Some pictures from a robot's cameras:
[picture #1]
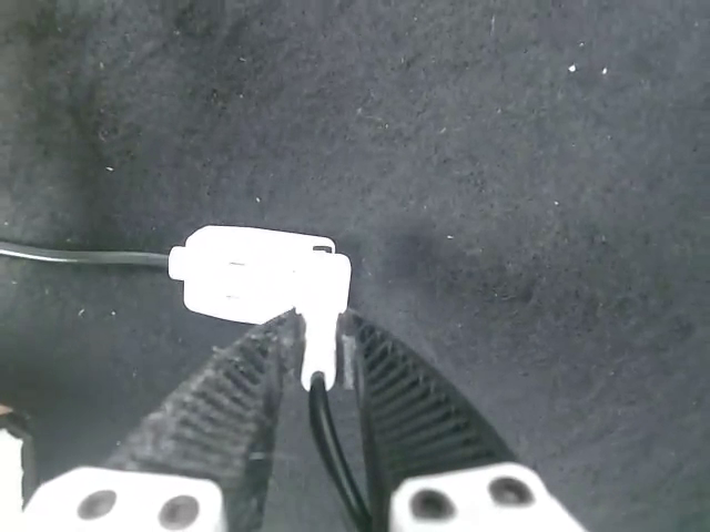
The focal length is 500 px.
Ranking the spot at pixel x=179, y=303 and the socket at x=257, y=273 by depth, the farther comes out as the spot at pixel x=179, y=303.
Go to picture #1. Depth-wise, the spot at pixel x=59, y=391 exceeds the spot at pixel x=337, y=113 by 0.036 m.
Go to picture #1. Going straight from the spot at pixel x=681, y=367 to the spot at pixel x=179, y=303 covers 0.189 m.
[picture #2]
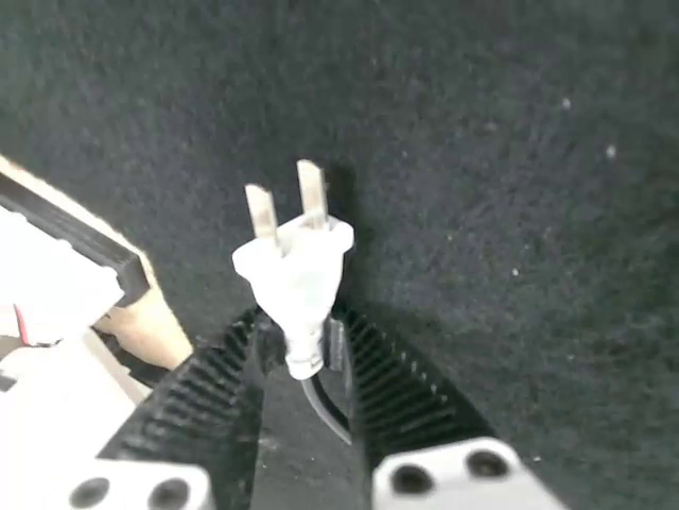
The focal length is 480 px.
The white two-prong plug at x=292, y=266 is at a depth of 0.104 m.
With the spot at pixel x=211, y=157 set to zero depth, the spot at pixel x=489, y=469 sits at -0.033 m.
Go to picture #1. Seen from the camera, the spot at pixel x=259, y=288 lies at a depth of 0.166 m.
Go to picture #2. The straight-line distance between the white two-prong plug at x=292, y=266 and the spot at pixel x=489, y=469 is 0.053 m.
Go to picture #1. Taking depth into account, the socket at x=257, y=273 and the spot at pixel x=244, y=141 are 0.045 m apart.
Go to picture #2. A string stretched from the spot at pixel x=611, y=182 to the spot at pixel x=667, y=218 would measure 0.012 m.
